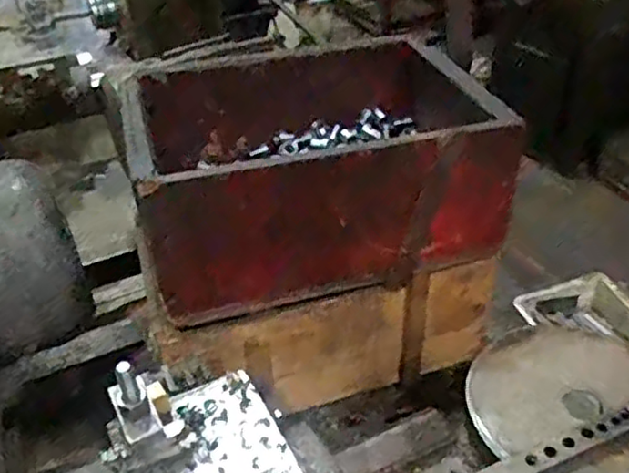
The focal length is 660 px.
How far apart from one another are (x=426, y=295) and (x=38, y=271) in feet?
1.27

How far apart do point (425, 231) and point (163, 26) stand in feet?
2.69

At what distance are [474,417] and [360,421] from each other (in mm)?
207

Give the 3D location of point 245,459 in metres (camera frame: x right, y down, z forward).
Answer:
(-0.049, 0.159, 0.473)

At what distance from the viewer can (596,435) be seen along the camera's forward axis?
53.0 cm

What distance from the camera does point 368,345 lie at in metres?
0.72

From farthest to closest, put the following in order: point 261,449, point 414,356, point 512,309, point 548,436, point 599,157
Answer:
1. point 599,157
2. point 512,309
3. point 414,356
4. point 548,436
5. point 261,449

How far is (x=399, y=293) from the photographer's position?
0.69 m

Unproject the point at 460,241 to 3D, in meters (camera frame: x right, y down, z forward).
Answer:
(0.146, 0.005, 0.666)

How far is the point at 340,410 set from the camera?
0.74 meters

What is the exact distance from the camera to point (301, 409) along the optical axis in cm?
72.4

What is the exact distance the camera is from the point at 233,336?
0.65 m

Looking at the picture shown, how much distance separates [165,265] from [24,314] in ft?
0.46

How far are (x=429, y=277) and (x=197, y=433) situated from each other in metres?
0.30

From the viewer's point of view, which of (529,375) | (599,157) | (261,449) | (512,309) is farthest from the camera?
(599,157)

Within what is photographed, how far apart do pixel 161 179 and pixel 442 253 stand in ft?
0.94

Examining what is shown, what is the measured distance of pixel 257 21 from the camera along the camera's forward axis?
4.339 feet

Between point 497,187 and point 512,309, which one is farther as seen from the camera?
point 512,309

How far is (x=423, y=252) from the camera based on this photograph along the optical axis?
25.80 inches

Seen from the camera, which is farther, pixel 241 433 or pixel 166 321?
pixel 166 321

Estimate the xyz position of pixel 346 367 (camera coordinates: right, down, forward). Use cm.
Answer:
(3.5, 14.4, 72.9)

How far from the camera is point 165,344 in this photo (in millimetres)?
623

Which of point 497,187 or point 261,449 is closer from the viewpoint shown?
point 261,449
